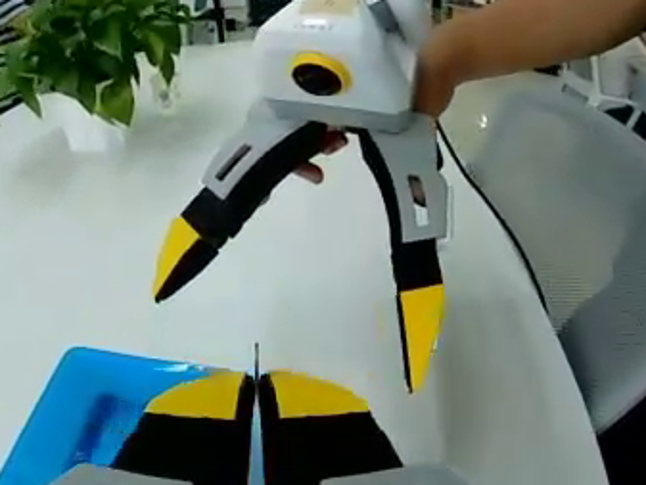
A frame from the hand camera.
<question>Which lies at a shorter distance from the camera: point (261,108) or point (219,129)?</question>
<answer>From the camera's viewpoint, the closer of point (261,108) and point (219,129) is point (261,108).</answer>
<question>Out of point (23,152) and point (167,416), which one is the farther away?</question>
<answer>Of point (23,152) and point (167,416), the one sitting further away is point (23,152).</answer>
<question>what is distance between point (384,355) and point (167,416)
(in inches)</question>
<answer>Point (167,416) lies at a distance from point (384,355) of about 10 inches.</answer>
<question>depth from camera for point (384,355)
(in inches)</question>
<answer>The photo places point (384,355) at a depth of 12 inches.</answer>
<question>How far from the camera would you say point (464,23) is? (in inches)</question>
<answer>By my estimate, point (464,23) is 9 inches from the camera.</answer>
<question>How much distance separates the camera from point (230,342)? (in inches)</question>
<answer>The camera sees point (230,342) at a depth of 13 inches.</answer>
